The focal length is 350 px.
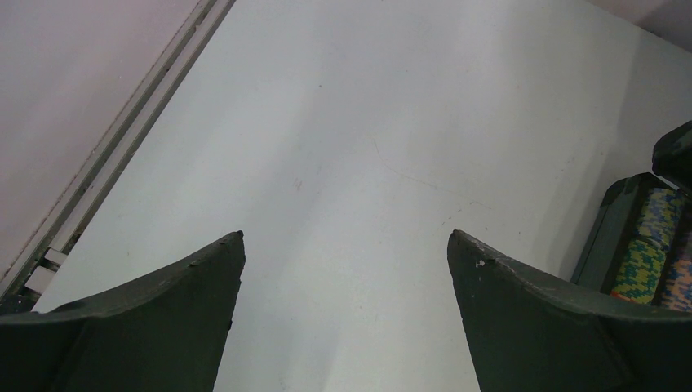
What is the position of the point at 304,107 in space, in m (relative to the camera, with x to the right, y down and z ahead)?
(-0.052, -0.106, 0.417)

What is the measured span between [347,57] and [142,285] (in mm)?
410

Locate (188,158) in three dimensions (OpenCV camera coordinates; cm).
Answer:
(-17.4, -4.1, 38.0)

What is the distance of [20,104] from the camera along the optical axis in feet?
0.981

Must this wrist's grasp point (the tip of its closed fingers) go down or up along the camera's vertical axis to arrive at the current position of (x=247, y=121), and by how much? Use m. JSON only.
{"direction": "up", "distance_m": 0.105}

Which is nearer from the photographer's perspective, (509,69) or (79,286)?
(79,286)

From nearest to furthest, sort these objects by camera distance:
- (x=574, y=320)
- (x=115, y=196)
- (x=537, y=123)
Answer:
(x=574, y=320) → (x=115, y=196) → (x=537, y=123)

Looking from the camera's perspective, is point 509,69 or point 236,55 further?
point 509,69

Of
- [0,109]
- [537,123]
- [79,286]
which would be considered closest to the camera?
[0,109]

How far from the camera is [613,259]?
0.376 m

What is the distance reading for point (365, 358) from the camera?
1.177 ft

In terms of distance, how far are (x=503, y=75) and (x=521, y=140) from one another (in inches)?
3.81

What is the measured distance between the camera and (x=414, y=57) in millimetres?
461

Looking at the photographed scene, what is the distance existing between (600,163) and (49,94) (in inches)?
24.93

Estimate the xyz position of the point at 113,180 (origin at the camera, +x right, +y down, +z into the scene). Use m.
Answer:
(-0.256, -0.017, 0.378)

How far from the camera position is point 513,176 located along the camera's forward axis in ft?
1.446

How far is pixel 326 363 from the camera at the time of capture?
1.153 ft

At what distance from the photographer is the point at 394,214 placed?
0.402m

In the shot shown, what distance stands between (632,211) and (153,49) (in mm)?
593

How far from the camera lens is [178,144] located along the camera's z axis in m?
0.382

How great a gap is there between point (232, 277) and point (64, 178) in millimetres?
363

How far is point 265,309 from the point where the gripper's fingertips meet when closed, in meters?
0.241

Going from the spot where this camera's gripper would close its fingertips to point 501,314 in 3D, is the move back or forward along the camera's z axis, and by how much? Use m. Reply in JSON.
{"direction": "back", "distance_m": 0.052}

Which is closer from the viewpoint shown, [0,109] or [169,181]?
[0,109]

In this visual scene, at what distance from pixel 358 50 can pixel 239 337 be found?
363 millimetres

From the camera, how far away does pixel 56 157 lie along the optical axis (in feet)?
1.165

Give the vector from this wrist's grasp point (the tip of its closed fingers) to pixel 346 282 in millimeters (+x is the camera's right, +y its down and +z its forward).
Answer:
(-1, 72, 225)
